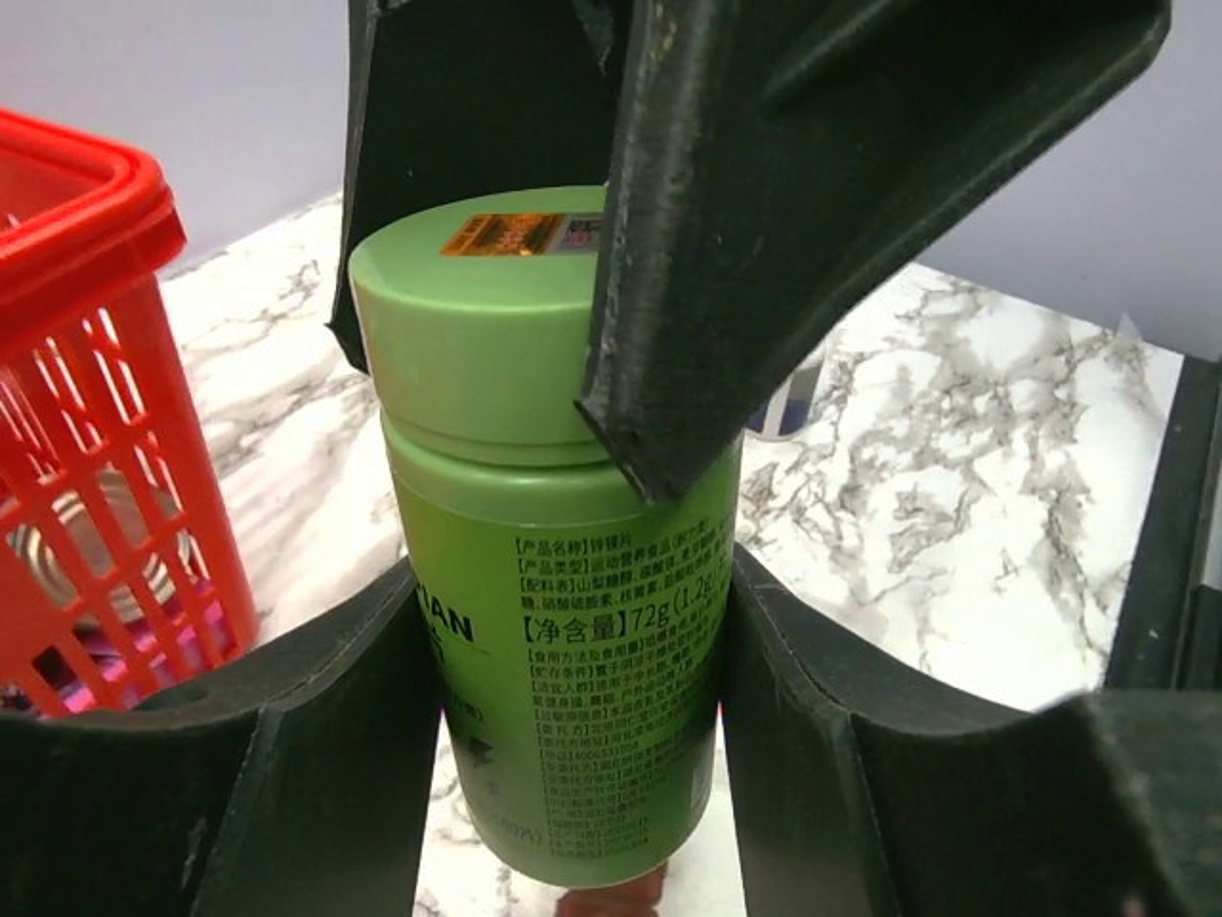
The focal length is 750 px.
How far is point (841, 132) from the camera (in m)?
0.072
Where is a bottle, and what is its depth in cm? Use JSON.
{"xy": [569, 597], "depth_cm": 9.3}
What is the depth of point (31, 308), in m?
0.190
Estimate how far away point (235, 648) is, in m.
0.352
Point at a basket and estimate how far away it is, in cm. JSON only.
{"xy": [125, 593], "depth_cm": 28.5}
